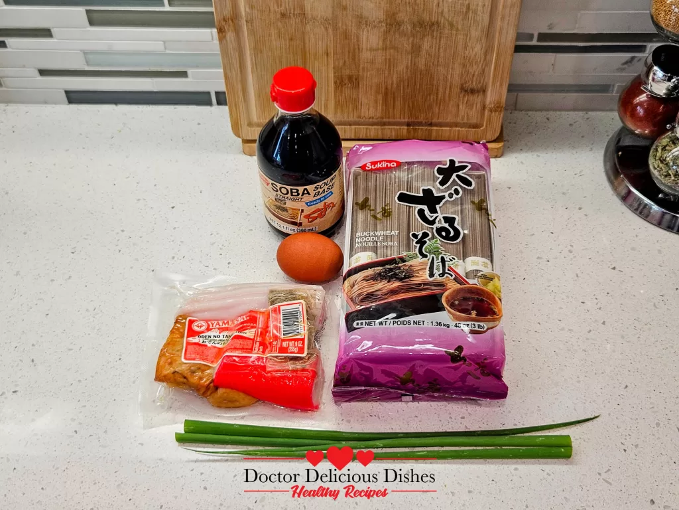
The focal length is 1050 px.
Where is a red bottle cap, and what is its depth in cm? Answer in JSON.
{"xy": [293, 89], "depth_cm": 85.3}
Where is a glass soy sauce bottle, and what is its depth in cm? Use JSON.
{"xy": [300, 160], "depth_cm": 89.2}
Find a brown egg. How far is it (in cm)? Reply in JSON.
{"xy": [309, 257], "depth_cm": 91.1}
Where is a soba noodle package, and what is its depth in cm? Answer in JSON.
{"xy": [420, 277], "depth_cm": 88.7}
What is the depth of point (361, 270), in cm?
89.8
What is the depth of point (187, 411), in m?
0.876
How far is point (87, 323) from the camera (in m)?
0.930
